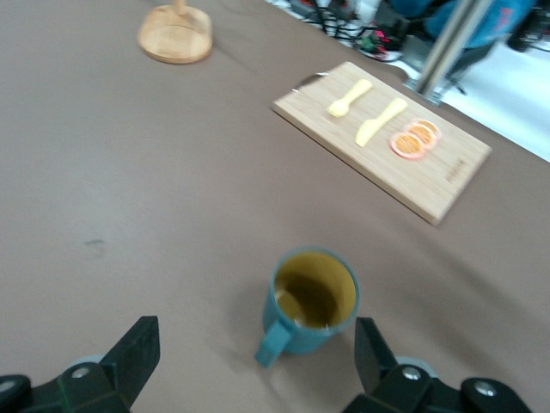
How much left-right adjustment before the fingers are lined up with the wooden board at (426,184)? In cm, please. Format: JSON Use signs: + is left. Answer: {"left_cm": -24}
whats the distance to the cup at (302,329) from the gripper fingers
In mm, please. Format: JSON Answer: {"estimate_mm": 144}
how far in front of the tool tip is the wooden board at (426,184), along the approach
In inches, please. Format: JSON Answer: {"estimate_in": 14}
